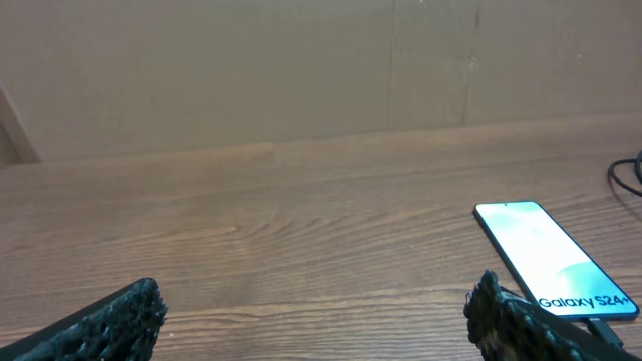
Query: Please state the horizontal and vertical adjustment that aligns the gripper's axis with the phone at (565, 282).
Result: 21.5 cm to the right; 13.3 cm down
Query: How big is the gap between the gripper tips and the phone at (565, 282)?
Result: about 29.2 cm
